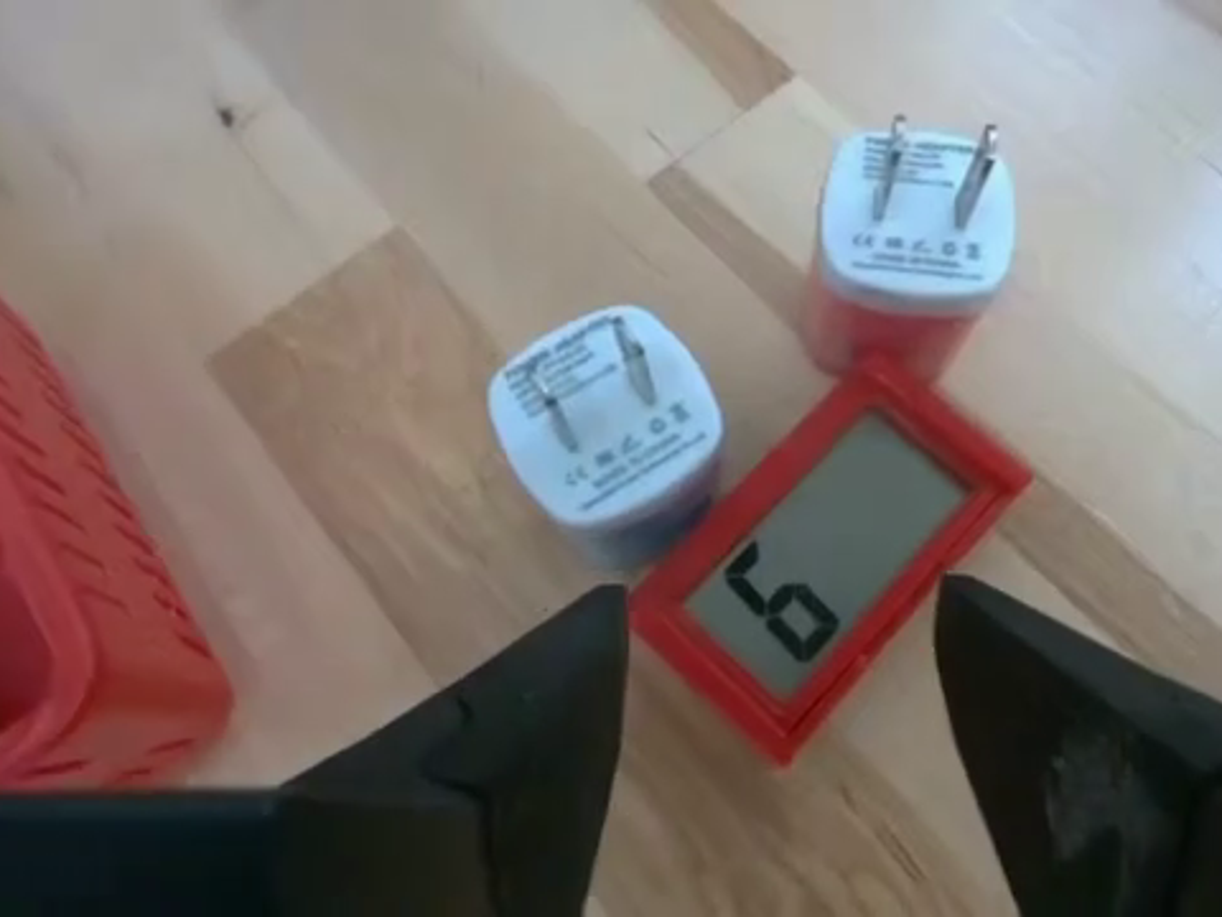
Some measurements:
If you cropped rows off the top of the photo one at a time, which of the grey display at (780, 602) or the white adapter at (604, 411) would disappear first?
the white adapter
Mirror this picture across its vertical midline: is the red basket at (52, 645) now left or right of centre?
right
